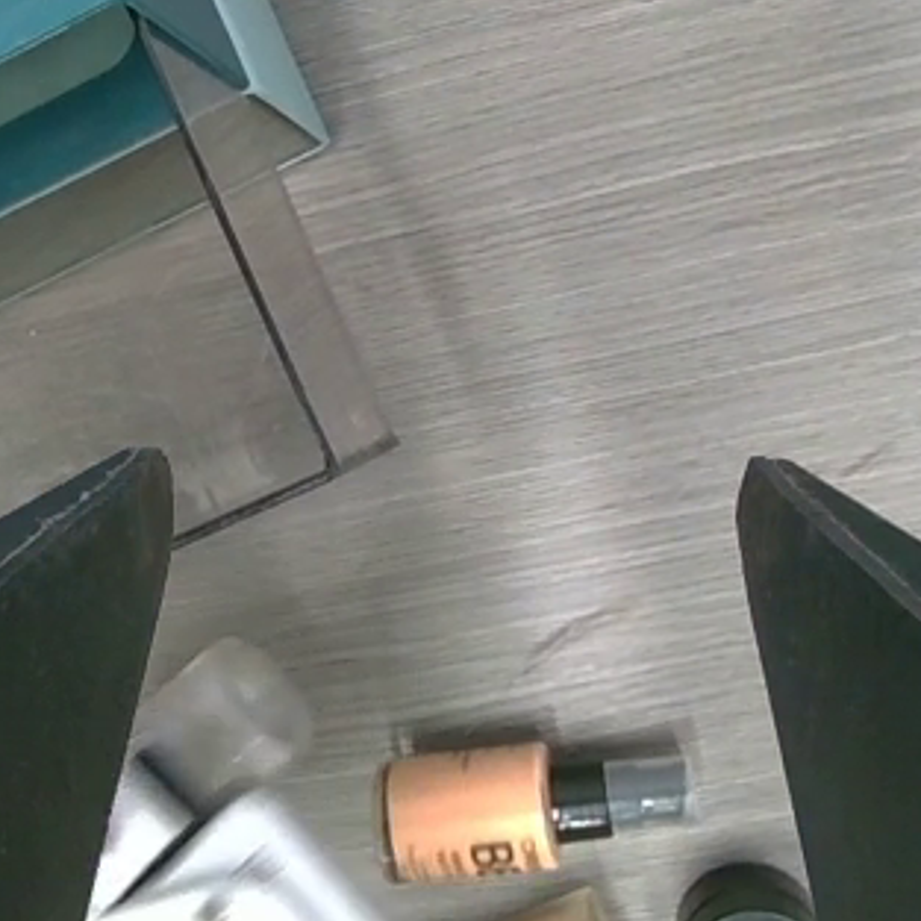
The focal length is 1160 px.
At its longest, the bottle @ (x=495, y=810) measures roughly 9.0 centimeters.
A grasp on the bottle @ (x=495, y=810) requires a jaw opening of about 3.8 centimeters.
